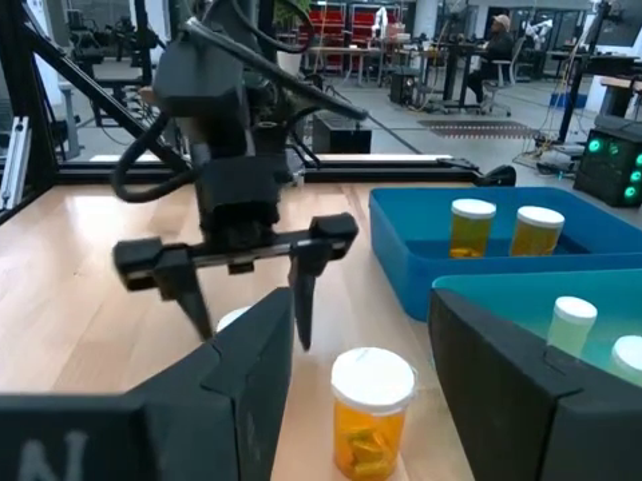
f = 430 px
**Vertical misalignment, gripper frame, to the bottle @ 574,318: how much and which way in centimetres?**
Down 9.8 centimetres.

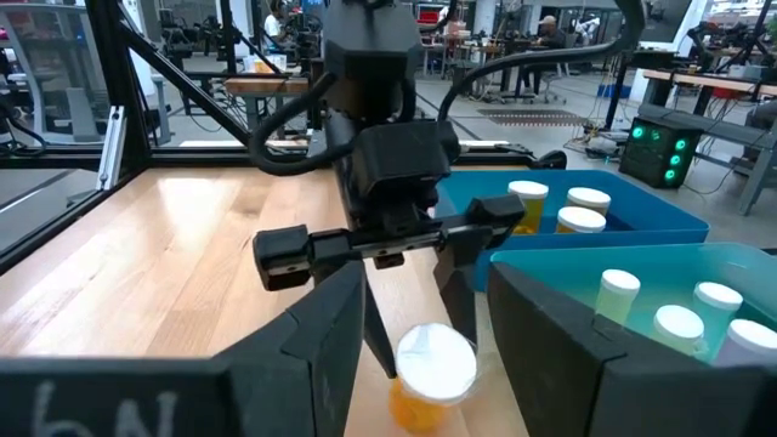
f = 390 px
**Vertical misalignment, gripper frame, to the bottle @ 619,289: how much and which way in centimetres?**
Down 9.8 centimetres.

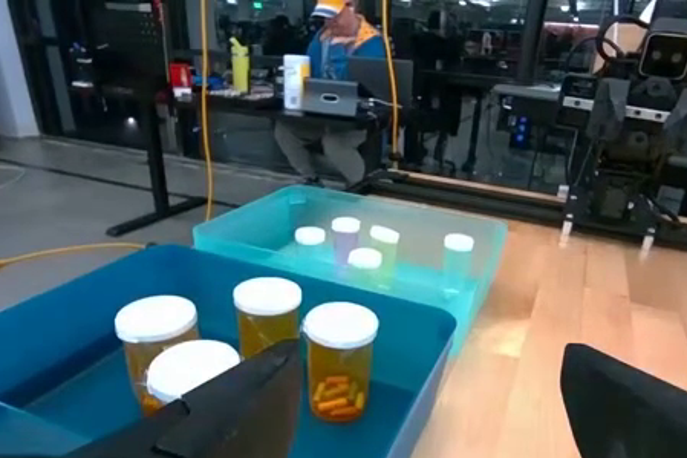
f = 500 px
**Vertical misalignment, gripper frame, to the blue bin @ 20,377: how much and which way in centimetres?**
Down 11.0 centimetres.

